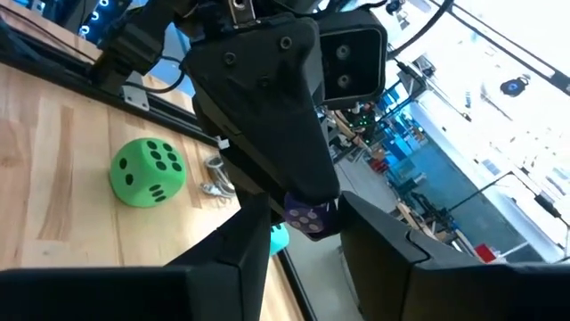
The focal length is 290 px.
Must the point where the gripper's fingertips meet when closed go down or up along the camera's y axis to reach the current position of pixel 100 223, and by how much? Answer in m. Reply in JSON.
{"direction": "down", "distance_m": 0.066}

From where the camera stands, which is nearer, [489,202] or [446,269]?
[446,269]

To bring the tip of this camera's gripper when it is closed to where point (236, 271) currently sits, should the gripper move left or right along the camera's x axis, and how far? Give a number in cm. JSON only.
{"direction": "left", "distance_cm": 2.0}

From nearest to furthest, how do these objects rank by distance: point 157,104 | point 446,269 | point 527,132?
point 446,269 < point 157,104 < point 527,132

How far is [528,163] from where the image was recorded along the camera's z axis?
11.970ft

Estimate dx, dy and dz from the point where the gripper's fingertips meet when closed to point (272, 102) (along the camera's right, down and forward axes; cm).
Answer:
(-1.5, -4.1, 0.6)

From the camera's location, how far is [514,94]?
11.790 feet

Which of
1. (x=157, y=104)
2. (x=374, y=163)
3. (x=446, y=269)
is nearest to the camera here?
(x=446, y=269)

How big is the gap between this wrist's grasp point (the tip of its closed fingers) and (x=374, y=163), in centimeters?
467.6

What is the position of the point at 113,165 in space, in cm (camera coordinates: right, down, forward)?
(-25.0, 1.0, 42.4)

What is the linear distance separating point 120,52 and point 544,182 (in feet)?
15.407

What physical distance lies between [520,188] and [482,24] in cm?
210.5

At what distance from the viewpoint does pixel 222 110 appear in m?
0.114

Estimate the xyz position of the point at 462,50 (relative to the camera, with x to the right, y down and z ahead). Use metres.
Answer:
(2.363, -1.427, 3.800)

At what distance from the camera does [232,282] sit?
0.054 metres

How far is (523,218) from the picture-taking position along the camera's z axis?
144.20 inches

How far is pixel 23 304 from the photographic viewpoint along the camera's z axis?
36 millimetres

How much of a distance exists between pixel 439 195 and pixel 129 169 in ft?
14.529

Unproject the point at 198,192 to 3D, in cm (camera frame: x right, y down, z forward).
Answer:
(-17.0, 6.7, 57.7)

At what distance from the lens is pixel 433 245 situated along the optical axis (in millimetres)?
68

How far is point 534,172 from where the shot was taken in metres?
3.614

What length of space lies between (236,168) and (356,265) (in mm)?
71

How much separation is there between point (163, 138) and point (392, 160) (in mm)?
4278

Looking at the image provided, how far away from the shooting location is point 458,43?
3.794m

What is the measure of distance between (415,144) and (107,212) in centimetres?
450.2

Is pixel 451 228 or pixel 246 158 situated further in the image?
pixel 451 228

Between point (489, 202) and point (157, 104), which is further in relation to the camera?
point (489, 202)
